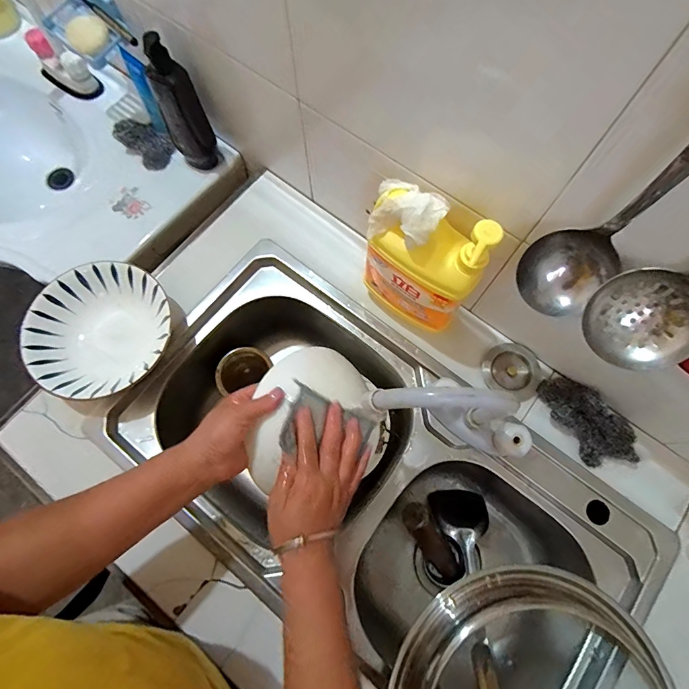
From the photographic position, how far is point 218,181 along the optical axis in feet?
2.450

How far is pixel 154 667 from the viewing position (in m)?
0.303

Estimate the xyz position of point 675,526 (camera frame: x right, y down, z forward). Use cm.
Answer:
(44.2, 24.3, 53.8)

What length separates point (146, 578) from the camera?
0.528 metres

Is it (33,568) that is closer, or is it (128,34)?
(33,568)

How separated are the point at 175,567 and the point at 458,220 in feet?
1.849

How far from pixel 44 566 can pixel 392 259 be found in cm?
45.1

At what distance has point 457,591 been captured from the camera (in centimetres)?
51.0

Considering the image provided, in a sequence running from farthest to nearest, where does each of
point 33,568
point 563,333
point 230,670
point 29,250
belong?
1. point 29,250
2. point 563,333
3. point 230,670
4. point 33,568

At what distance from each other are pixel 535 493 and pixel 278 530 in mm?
381

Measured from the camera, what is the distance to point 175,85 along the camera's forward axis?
0.610 meters

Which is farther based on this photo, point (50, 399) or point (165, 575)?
point (50, 399)

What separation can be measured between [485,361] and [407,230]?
0.275m

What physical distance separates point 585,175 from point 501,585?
47.6cm

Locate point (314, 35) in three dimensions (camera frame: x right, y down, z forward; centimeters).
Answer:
(-3.3, -34.9, 45.1)

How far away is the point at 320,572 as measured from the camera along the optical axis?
0.391 meters

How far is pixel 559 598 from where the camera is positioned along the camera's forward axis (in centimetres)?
49.2

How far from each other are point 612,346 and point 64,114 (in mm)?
1095

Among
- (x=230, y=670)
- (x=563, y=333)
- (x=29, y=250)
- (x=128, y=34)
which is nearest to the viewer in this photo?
(x=230, y=670)

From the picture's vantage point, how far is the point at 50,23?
678 mm

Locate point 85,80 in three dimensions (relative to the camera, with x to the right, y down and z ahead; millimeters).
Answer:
(-520, -528, 807)

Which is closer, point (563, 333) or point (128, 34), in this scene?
point (563, 333)

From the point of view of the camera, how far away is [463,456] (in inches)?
23.25
